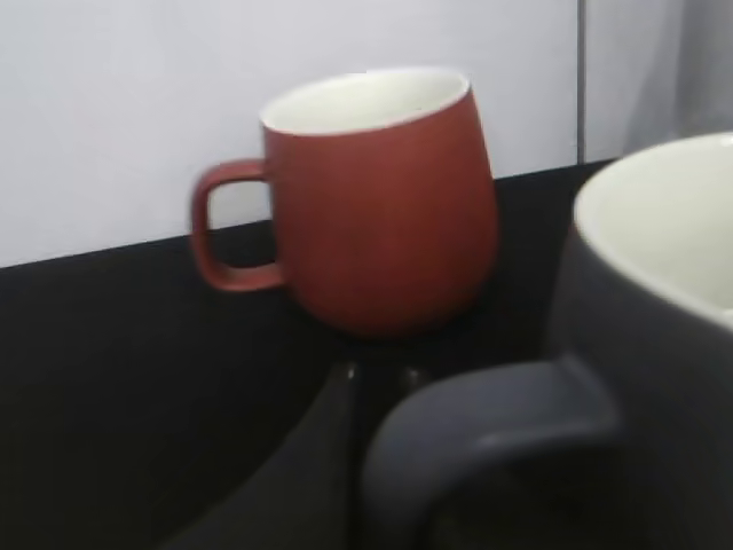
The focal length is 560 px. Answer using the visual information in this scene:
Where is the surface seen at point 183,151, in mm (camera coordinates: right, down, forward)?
(-96, -55, 296)

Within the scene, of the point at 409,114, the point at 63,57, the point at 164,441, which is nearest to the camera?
the point at 164,441

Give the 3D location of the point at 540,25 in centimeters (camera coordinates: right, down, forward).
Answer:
(8.6, -11.5, 28.3)

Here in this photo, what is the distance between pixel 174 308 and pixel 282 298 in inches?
1.90

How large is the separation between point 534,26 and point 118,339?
24.3 centimetres

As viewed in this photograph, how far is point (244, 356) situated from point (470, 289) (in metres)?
0.09

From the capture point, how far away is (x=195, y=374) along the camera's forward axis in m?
0.20

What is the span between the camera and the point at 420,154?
0.576 feet

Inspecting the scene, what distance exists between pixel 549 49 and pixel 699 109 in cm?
9.1

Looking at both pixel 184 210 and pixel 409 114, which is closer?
pixel 409 114

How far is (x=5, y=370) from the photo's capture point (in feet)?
0.74

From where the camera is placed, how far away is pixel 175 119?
28.9 cm

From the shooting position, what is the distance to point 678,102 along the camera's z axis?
0.994 feet

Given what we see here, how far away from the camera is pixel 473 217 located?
195 millimetres

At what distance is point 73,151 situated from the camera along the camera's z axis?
292mm

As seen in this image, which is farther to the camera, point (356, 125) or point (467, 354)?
point (356, 125)

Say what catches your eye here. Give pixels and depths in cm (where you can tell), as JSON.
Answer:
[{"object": "handle", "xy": [493, 419]}, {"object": "maroon mug", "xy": [383, 206], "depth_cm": 17.8}]

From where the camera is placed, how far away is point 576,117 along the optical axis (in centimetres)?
30.4
